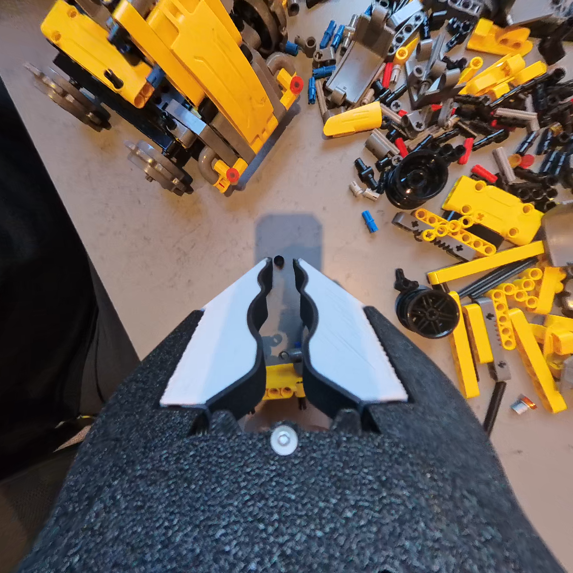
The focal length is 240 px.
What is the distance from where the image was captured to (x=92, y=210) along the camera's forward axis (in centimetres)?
18.6

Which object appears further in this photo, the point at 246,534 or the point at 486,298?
the point at 486,298

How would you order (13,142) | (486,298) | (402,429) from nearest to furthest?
(402,429) → (486,298) → (13,142)

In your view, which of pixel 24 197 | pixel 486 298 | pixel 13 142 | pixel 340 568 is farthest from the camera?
pixel 13 142

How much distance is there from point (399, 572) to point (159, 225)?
20.5 centimetres

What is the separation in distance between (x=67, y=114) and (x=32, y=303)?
0.565ft

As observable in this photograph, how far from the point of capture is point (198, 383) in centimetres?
6.7

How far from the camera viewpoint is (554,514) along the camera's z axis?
162mm

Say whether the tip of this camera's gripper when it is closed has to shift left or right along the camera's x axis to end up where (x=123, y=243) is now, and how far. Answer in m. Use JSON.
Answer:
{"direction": "left", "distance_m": 0.125}

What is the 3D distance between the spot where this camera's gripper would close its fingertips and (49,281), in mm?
256

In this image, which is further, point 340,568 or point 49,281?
point 49,281

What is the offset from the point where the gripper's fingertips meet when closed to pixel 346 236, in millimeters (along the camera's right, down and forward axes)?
(43, -21, 18)

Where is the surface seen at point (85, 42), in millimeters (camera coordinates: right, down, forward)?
(-118, -143, 141)

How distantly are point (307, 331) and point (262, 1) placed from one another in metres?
0.199

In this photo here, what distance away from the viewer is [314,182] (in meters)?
0.171

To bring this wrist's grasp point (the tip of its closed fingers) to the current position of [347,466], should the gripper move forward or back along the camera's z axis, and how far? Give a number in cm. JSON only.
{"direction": "back", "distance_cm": 10.5}

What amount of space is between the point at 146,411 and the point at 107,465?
0.039 feet

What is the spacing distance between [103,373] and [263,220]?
26.7cm

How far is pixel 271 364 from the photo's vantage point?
0.177m

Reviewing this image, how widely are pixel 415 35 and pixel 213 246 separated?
0.652ft

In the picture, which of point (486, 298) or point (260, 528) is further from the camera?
point (486, 298)

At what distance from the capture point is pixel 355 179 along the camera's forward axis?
16.9 cm

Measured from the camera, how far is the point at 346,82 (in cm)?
15.8

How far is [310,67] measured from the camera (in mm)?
169

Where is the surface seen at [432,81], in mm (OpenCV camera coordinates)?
(93, -130, 153)

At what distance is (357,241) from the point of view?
0.170m

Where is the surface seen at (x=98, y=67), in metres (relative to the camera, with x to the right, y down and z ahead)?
(-0.110, -0.128, 0.141)
